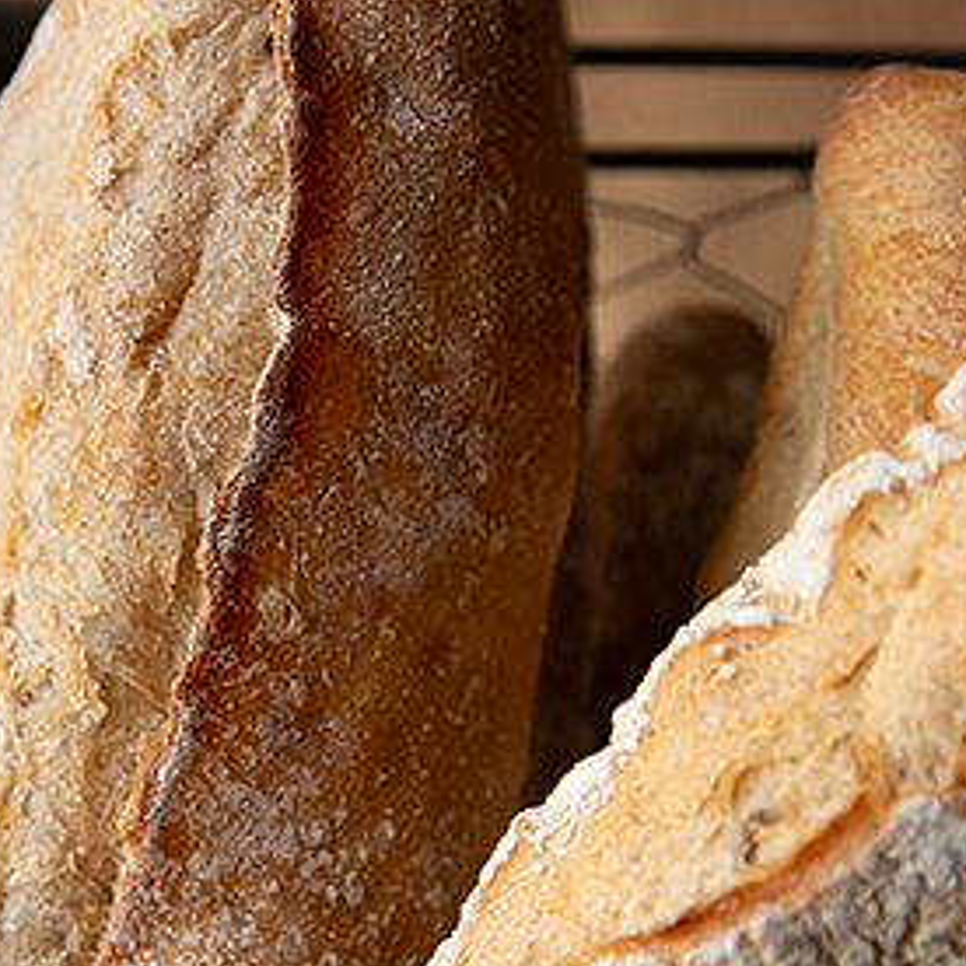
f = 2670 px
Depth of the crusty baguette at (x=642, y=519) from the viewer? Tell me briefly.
The distance between the lens and the crusty baguette at (x=642, y=519) is 761 millimetres.
